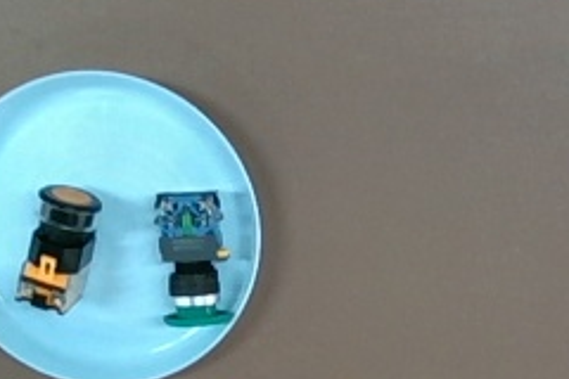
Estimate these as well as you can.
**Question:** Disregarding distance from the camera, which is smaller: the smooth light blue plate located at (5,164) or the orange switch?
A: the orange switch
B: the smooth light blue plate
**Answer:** A

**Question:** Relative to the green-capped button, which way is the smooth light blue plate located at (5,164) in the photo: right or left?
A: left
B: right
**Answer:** A

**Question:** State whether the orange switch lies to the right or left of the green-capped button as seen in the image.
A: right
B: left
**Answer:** B

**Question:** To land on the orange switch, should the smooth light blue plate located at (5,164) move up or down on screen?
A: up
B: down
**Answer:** B

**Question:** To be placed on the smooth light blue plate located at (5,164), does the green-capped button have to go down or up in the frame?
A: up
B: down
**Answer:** A

